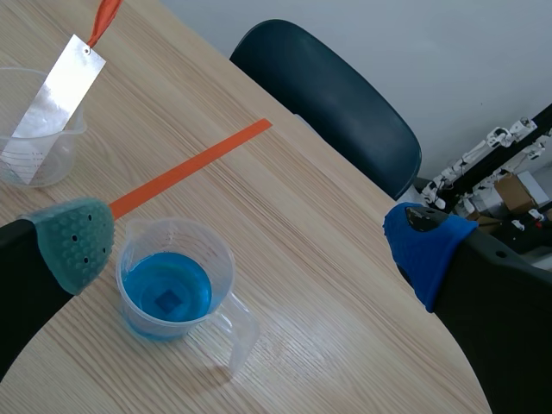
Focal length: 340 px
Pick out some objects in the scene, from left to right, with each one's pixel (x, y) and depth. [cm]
- clear plastic measuring cup: [40, 160]; 30.3 cm
- metal bookmark: [78, 65]; 31.2 cm
- orange strip: [122, 206]; 37.2 cm
- clear plastic measuring cup: [192, 239]; 30.9 cm
- dark blue chair: [306, 77]; 64.6 cm
- cardboard box: [487, 225]; 188.9 cm
- cardboard box: [517, 198]; 185.3 cm

